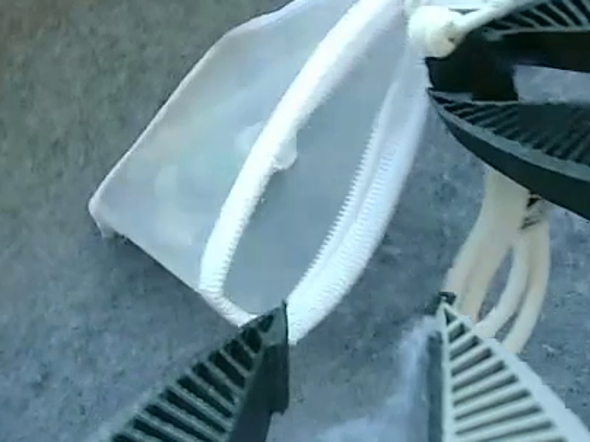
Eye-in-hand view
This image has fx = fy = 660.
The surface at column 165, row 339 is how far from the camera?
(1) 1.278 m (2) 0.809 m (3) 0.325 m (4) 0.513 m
(3)
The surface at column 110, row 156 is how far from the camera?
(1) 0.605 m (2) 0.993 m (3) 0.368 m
(3)
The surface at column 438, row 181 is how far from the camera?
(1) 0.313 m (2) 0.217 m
(1)
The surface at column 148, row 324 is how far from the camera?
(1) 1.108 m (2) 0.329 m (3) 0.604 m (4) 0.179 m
(2)
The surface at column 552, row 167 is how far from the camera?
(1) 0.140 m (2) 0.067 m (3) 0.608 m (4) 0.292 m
(1)
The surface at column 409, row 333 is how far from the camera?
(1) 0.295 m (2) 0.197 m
(1)
